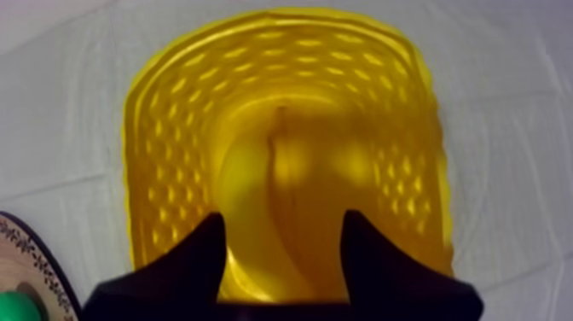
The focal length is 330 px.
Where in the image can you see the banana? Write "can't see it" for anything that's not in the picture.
[284, 192]
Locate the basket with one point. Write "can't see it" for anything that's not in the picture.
[170, 145]
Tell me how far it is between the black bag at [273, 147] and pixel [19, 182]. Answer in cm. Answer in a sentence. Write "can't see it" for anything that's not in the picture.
can't see it
